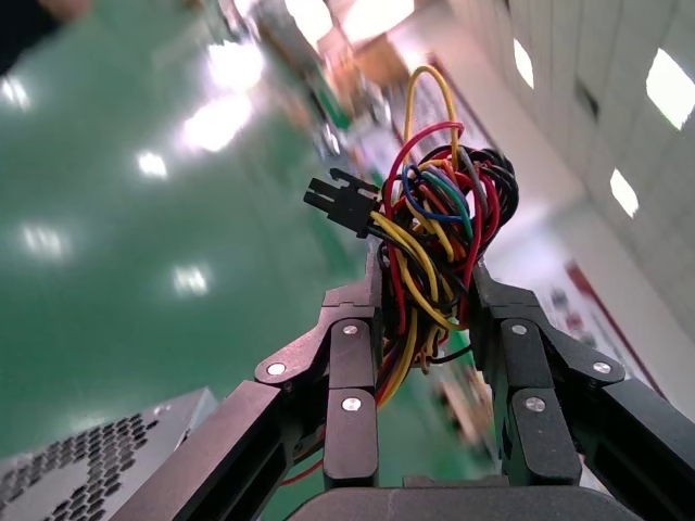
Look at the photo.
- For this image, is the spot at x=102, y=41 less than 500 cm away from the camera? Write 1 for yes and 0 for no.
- 1
